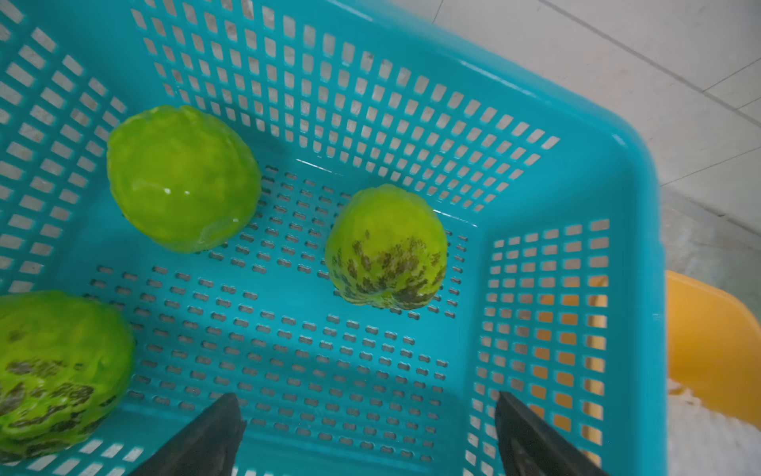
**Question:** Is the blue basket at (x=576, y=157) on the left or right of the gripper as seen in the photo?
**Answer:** right

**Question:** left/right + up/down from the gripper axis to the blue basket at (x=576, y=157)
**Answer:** right by 0.125 m, up by 0.062 m

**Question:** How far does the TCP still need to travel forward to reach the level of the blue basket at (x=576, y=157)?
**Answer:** 0.105 m

